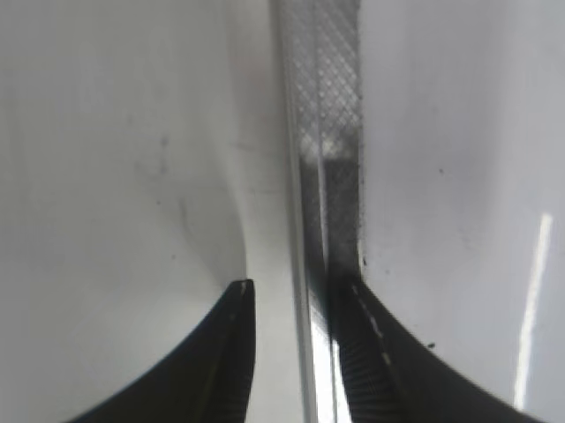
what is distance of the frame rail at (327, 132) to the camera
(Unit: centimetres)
It's about 11.3 centimetres away.
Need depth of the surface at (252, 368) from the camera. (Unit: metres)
The depth is 0.112 metres.
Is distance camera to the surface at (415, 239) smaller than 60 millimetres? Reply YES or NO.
NO
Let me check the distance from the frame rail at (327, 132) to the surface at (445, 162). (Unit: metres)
Looks like 0.033 metres.
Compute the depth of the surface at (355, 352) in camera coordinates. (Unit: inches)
Looks like 3.9 inches.
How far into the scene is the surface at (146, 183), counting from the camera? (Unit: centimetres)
It's about 11.7 centimetres away.
